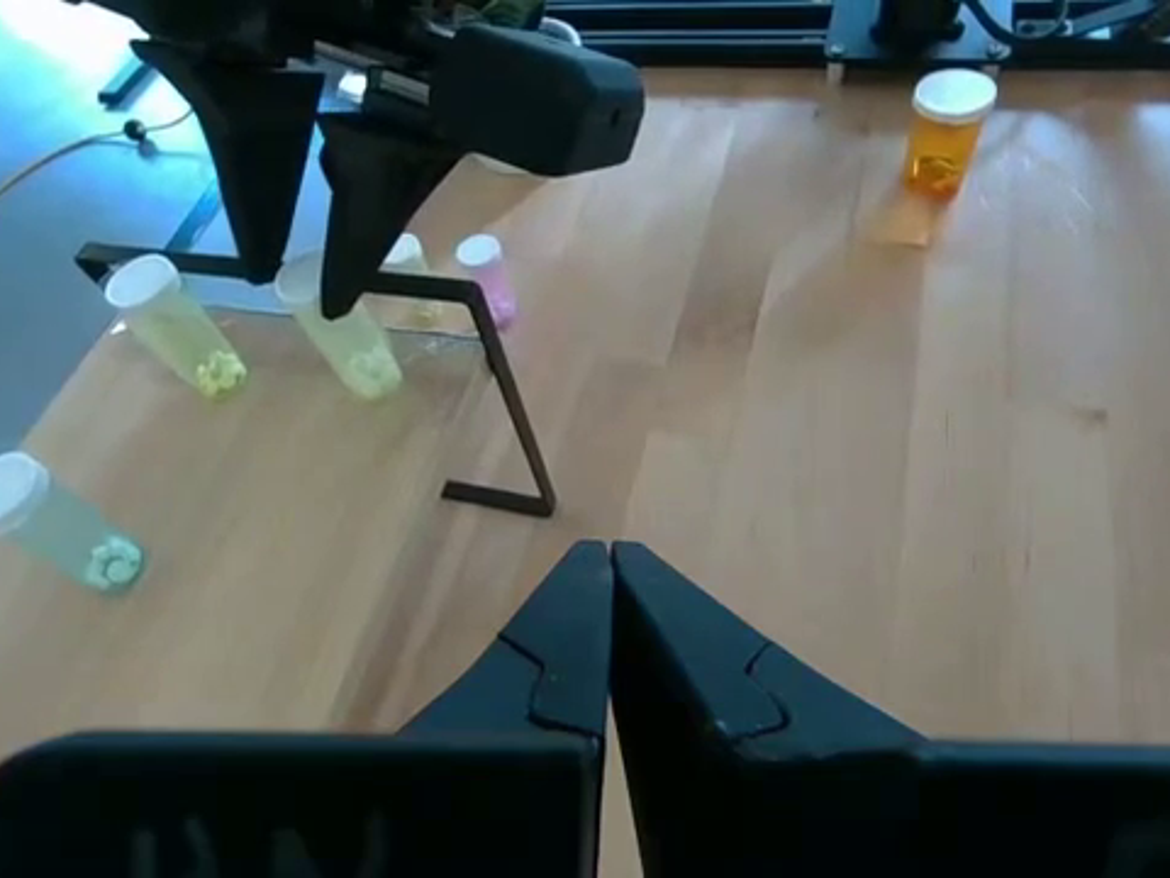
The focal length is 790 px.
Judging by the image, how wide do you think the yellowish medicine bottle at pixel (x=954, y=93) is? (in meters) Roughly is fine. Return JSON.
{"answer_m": 0.04}

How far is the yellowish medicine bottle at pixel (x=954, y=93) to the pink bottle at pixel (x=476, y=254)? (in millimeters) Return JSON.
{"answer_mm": 307}

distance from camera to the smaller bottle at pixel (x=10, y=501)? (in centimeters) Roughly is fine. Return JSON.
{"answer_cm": 25}

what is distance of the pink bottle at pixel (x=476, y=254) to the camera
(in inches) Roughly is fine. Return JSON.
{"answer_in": 19}

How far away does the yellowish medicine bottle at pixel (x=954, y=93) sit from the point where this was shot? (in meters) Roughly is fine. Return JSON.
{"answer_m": 0.48}

